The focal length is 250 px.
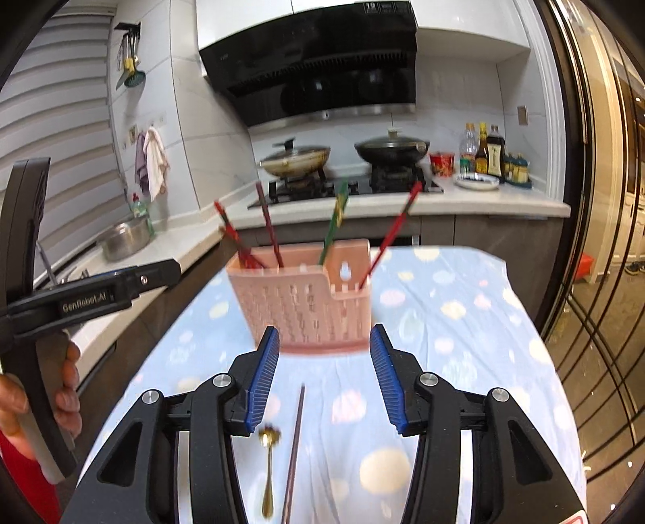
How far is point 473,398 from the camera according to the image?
67 mm

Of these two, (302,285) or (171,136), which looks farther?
(171,136)

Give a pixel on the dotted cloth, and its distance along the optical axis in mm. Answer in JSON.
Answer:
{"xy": [463, 305], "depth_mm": 390}

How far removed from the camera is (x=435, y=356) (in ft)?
1.030

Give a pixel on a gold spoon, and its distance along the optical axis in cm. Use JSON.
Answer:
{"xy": [269, 464], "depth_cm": 21.4}

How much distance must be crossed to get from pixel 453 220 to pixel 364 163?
2.205 ft

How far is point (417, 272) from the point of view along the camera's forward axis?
0.499m

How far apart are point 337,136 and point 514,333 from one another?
121.4cm

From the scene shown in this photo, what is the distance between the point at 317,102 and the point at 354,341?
1.153 m

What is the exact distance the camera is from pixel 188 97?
2.389 ft

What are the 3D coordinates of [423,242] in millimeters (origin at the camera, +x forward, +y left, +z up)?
(805, -337, 99)

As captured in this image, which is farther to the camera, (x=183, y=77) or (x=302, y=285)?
(x=183, y=77)

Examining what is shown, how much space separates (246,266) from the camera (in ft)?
1.162

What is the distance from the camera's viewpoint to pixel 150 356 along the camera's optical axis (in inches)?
14.73

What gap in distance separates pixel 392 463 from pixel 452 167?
47.33 inches

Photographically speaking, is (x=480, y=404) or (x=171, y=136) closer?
(x=480, y=404)

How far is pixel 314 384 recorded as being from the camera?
309 mm

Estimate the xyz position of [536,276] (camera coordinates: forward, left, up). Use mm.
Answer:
(762, -882, -22)

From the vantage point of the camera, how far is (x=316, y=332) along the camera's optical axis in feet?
1.102
